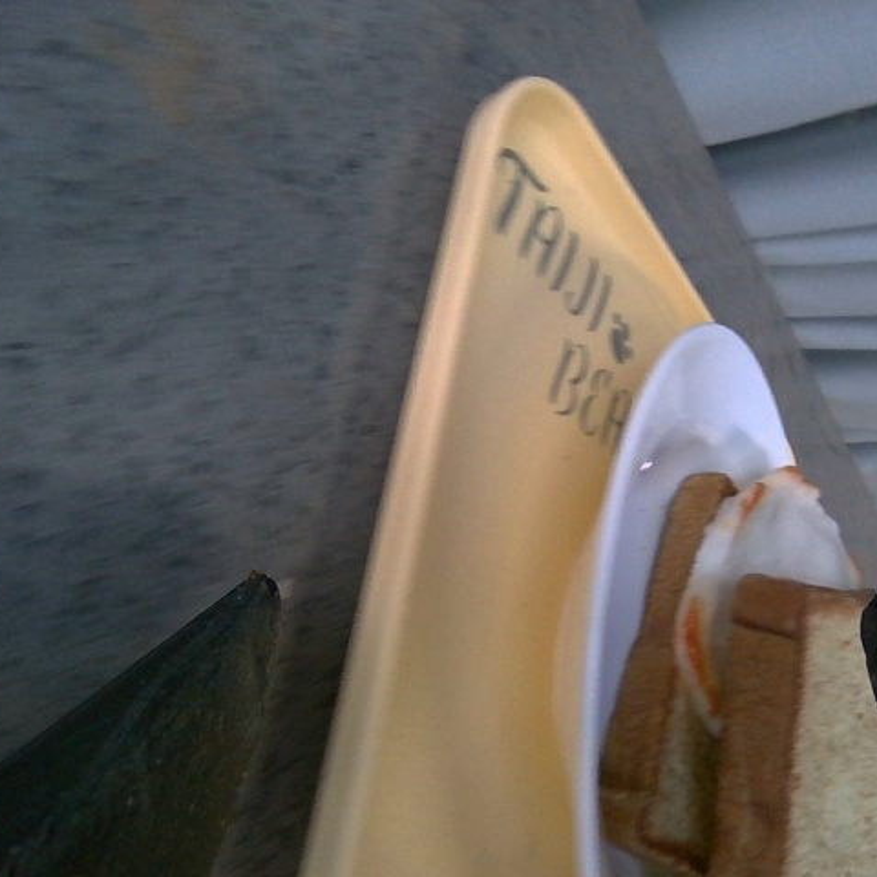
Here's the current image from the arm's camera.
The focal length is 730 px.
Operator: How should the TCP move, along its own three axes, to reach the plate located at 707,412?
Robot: right: 56 mm / down: 33 mm / forward: 122 mm
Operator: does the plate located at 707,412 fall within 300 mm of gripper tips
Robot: yes
